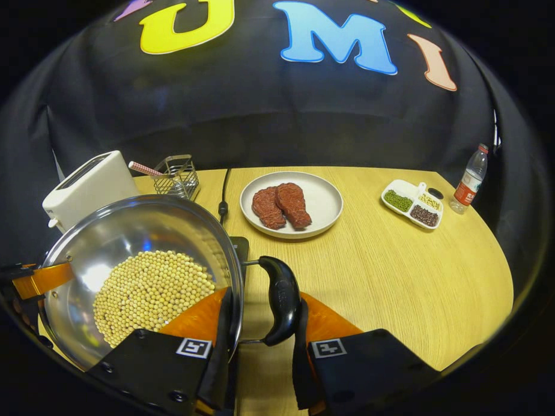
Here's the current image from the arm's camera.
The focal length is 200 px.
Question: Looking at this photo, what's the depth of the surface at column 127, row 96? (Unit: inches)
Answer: It's about 14.2 inches away.

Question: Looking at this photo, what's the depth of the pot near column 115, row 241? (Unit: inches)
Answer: It's about 7.5 inches away.

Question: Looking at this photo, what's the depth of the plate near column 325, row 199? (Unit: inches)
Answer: It's about 16.5 inches away.

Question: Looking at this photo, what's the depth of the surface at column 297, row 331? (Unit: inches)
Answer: It's about 3.2 inches away.

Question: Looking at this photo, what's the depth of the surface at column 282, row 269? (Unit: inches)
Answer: It's about 5.0 inches away.

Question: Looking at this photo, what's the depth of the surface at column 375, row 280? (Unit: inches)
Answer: It's about 10.2 inches away.

